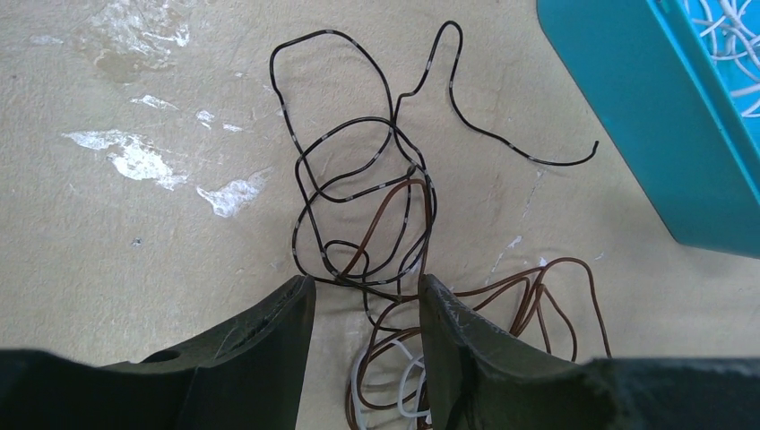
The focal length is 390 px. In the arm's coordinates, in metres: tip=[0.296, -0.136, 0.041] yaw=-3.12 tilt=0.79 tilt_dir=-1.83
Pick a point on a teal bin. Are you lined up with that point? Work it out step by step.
Teal bin: pixel (629, 47)
Spot straight below the gripper: (351, 268)
Error right in the image ≈ 0.110 m
Error up in the image ≈ 0.096 m
Image right, in the arm's axes = (cos(yaw), sin(yaw)) = (cos(-3.12), sin(-3.12)) = (-1.000, -0.022)
Image up, in the arm's axes = (-sin(yaw), cos(yaw)) = (0.022, -1.000)
Move = error right × image right + error up × image up = 0.110 × (-1.000, -0.022) + 0.096 × (0.022, -1.000) = (-0.108, -0.098) m
New position = tip + move = (0.296, -0.136) + (-0.108, -0.098) = (0.188, -0.234) m
Distance to move = √((-0.108)² + (-0.098)²) = 0.146 m
Lined up (within 0.02 m)? 0.146 ≥ 0.02, so no
